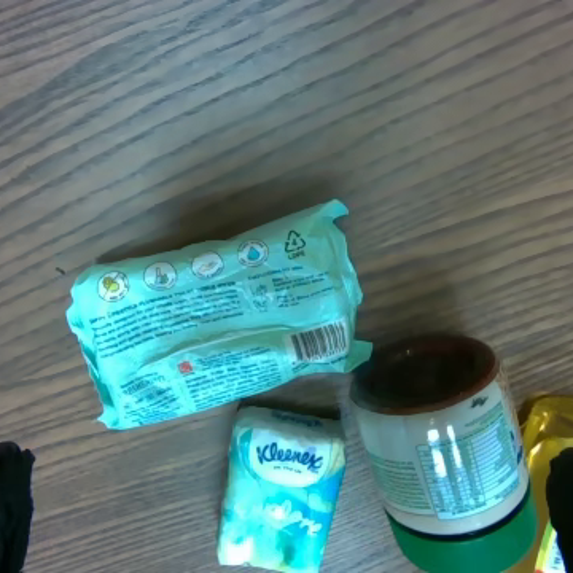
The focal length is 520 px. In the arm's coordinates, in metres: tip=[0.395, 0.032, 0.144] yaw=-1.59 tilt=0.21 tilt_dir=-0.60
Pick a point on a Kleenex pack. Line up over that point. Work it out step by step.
Kleenex pack: at (284, 484)
Where the gripper would land: (269, 291)
Offset right in the picture ≈ 0.006 m
Offset up in the picture ≈ -0.089 m
Picture right, in the arm's axes = (cos(yaw), sin(yaw)) = (cos(-1.59), sin(-1.59)) = (-0.019, -1.000)
Picture up, in the arm's axes = (-sin(yaw), cos(yaw)) = (1.000, -0.019)
Move = offset right × picture right + offset up × picture up = 0.006 × (-0.019, -1.000) + (-0.089) × (1.000, -0.019) = (-0.089, -0.004) m
New position = tip + move = (0.395, 0.032) + (-0.089, -0.004) = (0.306, 0.028) m
Length of the move = √((-0.089)² + (-0.004)²) = 0.089 m
Lined up before moving (within 0.02 m)? 0.089 ≥ 0.02, so no
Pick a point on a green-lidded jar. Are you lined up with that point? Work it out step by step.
Green-lidded jar: at (438, 454)
Where the gripper would land: (269, 291)
Offset right in the picture ≈ 0.062 m
Offset up in the picture ≈ -0.054 m
Picture right, in the arm's axes = (cos(yaw), sin(yaw)) = (cos(-1.59), sin(-1.59)) = (-0.019, -1.000)
Picture up, in the arm's axes = (-sin(yaw), cos(yaw)) = (1.000, -0.019)
Move = offset right × picture right + offset up × picture up = 0.062 × (-0.019, -1.000) + (-0.054) × (1.000, -0.019) = (-0.055, -0.061) m
New position = tip + move = (0.395, 0.032) + (-0.055, -0.061) = (0.340, -0.029) m
Length of the move = √((-0.055)² + (-0.061)²) = 0.082 m
Lined up (within 0.02 m)? 0.082 ≥ 0.02, so no
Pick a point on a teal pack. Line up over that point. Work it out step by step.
Teal pack: at (215, 333)
Where the gripper would land: (269, 291)
Offset right in the picture ≈ -0.023 m
Offset up in the picture ≈ -0.017 m
Picture right, in the arm's axes = (cos(yaw), sin(yaw)) = (cos(-1.59), sin(-1.59)) = (-0.019, -1.000)
Picture up, in the arm's axes = (-sin(yaw), cos(yaw)) = (1.000, -0.019)
Move = offset right × picture right + offset up × picture up = -0.023 × (-0.019, -1.000) + (-0.017) × (1.000, -0.019) = (-0.017, 0.023) m
New position = tip + move = (0.395, 0.032) + (-0.017, 0.023) = (0.378, 0.055) m
Length of the move = √((-0.017)² + 0.023²) = 0.029 m
Lined up before moving (within 0.02 m)? 0.029 ≥ 0.02, so no
